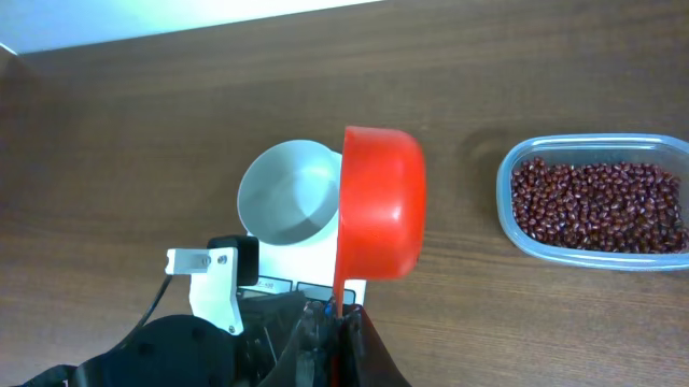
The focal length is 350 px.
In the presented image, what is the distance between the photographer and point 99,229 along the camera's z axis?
0.531 metres

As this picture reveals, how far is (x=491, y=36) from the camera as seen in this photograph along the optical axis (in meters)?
0.484

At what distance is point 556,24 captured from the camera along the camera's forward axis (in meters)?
0.464

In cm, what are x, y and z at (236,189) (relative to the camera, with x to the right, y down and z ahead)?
(-14.8, -0.4, 49.2)

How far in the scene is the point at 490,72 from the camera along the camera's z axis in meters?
0.460

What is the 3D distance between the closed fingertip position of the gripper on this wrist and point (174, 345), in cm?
13.4

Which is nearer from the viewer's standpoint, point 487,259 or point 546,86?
point 487,259

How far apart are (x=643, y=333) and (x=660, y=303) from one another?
0.033 m

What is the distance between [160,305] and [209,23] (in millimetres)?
518

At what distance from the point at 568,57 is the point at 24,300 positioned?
2.729 ft

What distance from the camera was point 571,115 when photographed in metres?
0.407

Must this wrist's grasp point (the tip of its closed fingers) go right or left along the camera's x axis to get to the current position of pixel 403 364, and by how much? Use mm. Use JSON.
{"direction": "right", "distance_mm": 62}

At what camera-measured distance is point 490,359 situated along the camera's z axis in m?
0.331

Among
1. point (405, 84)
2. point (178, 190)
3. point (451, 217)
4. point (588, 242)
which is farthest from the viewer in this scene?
point (178, 190)

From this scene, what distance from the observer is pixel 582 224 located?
31.5cm

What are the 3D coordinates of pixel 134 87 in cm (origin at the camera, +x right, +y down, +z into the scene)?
(-39.0, -19.8, 65.2)

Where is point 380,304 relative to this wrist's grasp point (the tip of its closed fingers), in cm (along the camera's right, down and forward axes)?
(4.3, 8.7, 28.3)

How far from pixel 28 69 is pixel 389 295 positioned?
0.942 m

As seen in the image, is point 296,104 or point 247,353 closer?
point 247,353

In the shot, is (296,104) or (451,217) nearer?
(451,217)

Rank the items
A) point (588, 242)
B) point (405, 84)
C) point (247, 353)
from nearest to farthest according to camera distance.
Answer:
point (247, 353) < point (588, 242) < point (405, 84)

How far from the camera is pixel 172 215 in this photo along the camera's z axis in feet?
1.651

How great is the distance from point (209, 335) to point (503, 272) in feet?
0.951

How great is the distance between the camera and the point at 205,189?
507mm

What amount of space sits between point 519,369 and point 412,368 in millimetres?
98

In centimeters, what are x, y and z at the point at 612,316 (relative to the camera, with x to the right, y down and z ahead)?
(25.0, 11.4, 31.9)

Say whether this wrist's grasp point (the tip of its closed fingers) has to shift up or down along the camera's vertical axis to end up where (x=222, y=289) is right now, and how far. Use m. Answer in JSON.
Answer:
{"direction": "down", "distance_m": 0.044}
